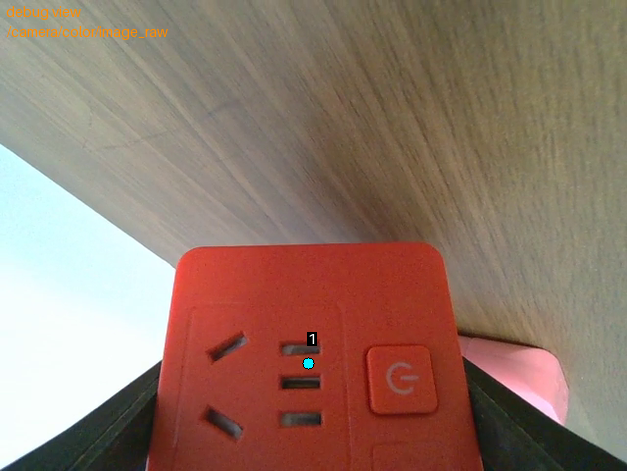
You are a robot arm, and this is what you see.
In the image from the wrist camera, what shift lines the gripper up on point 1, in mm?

Left by 1 millimeter, up by 21 millimeters

